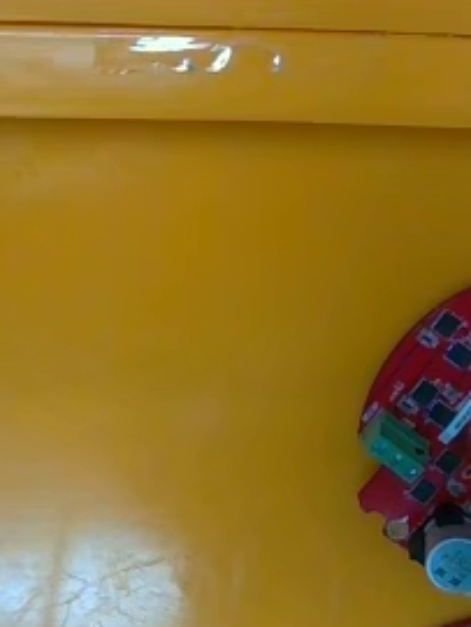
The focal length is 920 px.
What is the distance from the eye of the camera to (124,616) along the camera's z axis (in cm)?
27.1

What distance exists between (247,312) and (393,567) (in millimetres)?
90

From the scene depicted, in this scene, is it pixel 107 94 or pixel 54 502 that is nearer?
pixel 107 94

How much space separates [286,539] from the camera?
10.29 inches

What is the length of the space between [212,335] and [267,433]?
0.03 meters

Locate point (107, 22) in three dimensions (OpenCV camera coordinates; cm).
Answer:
(-2.1, -4.8, 15.0)

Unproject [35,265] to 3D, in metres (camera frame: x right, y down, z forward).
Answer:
(-0.050, -0.012, 0.232)

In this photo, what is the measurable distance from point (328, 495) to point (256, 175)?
0.306 ft

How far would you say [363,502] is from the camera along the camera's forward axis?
25.0 cm

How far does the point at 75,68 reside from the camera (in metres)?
0.15

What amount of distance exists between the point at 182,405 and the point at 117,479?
0.03m

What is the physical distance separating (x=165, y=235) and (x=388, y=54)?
9.2 cm

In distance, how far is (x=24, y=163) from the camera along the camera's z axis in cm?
22.2

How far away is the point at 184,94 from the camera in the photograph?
15.4 cm

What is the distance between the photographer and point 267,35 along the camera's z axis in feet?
0.49

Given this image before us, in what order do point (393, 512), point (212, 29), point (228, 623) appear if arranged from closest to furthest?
1. point (212, 29)
2. point (393, 512)
3. point (228, 623)

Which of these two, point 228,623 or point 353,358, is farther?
point 228,623

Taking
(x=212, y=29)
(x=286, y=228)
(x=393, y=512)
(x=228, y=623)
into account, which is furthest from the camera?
(x=228, y=623)

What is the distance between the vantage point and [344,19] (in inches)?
5.87

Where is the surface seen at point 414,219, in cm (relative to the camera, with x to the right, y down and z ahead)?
(4.5, -2.4, 22.8)

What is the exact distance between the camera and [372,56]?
151 millimetres

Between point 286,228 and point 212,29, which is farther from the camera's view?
point 286,228

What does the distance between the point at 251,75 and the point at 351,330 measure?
0.330ft
